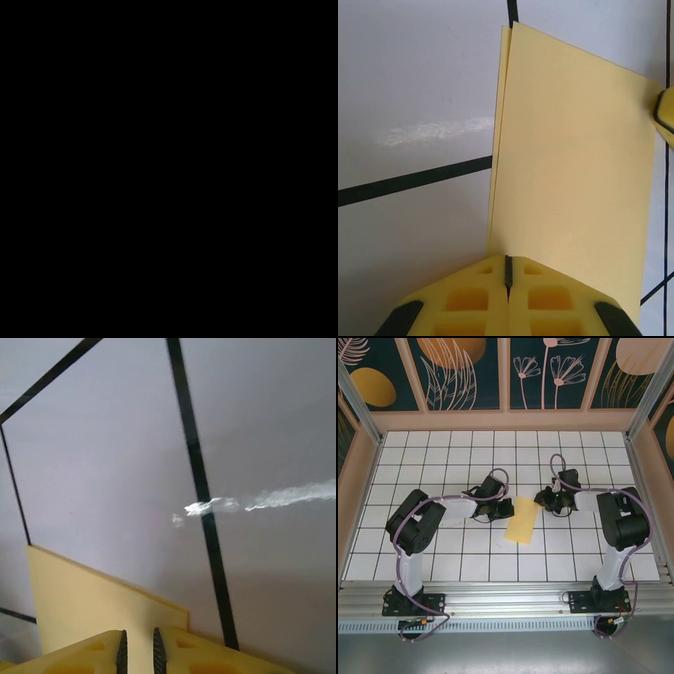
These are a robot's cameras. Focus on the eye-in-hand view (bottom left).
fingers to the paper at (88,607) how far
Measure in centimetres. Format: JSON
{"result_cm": 3.7}

